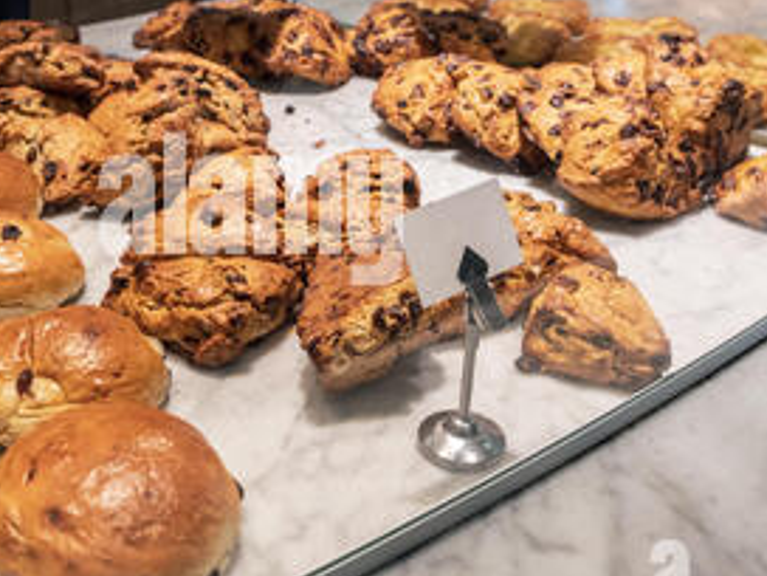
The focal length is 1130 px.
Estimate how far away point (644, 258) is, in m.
0.574
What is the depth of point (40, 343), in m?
0.465
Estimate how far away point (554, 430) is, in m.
0.458
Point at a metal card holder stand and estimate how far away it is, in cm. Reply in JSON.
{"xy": [466, 424], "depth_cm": 45.4}
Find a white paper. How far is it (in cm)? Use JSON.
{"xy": [455, 235], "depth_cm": 42.4}
